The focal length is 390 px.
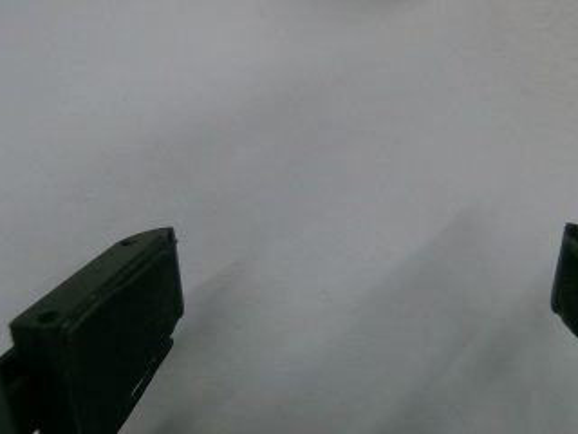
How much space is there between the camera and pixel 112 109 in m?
0.147

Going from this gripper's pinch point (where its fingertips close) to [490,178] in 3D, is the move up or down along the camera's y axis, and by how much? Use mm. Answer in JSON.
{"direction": "up", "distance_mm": 21}

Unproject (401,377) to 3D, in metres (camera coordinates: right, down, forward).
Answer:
(0.030, 0.043, 0.102)

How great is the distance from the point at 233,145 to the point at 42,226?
2.50 inches

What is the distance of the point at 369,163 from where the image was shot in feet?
0.437

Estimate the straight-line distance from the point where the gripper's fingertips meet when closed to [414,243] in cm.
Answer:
2.0

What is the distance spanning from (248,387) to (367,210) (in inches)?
2.47

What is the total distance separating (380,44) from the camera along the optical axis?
16.0 centimetres

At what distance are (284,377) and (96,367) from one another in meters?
0.053

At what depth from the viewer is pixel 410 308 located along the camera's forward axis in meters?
0.111

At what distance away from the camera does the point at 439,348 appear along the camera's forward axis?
0.105 m

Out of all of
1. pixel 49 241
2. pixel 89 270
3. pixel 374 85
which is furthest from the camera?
pixel 374 85

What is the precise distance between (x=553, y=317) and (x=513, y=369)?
0.069 ft

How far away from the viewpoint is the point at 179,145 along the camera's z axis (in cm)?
13.9

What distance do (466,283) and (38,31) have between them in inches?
7.35

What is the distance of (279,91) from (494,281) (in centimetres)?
10.0

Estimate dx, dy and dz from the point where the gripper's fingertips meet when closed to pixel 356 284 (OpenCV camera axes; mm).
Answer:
(0, 12, 2)

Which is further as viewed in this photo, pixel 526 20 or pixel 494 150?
pixel 526 20

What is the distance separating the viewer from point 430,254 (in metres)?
0.118

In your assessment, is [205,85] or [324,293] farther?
[205,85]

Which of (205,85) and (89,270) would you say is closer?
(89,270)

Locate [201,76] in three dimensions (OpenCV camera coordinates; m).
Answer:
(-0.033, -0.053, 0.153)

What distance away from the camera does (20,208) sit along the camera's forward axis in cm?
12.9

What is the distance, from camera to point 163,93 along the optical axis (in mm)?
150

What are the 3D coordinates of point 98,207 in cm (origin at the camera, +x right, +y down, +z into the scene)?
(-5.9, -0.3, 12.9)

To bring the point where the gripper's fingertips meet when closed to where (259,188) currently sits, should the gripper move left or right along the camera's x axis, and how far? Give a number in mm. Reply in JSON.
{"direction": "left", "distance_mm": 30}

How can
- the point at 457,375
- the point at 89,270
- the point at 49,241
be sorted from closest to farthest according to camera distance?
1. the point at 89,270
2. the point at 457,375
3. the point at 49,241
